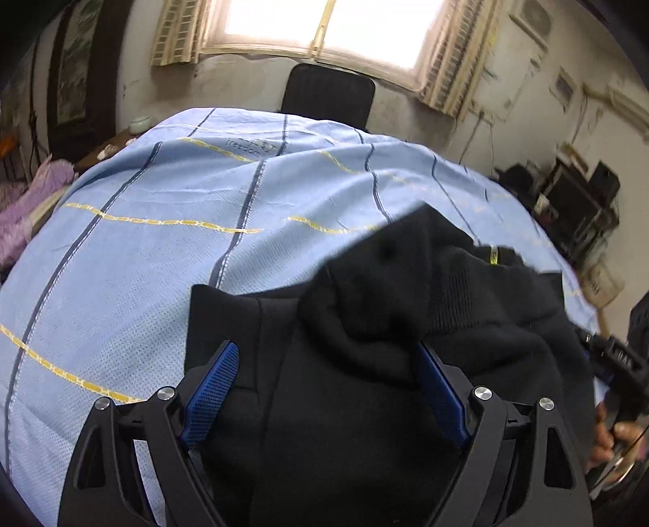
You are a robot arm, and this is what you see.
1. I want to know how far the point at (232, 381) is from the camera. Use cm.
approx. 11.0 cm
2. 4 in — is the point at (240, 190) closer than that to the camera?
no
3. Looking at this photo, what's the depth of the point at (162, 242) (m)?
approx. 0.178 m
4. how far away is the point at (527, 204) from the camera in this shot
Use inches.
approx. 38.5 in
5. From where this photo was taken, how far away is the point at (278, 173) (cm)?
approx. 27.6 cm
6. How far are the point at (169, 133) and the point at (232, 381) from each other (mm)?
approx. 415 mm
